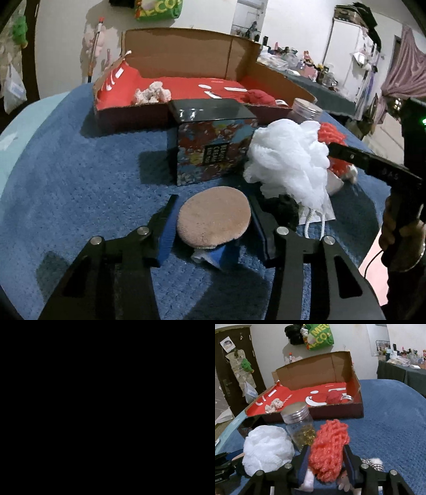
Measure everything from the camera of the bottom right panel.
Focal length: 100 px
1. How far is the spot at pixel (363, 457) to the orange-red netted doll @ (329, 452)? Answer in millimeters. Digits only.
57
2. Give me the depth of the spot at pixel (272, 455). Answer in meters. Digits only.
0.109
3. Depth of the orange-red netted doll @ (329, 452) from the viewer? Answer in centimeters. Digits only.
10.2
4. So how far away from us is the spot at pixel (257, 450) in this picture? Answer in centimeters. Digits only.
10.8
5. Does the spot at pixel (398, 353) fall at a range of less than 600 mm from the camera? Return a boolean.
false
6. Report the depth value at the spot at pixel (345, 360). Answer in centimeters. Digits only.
35.9
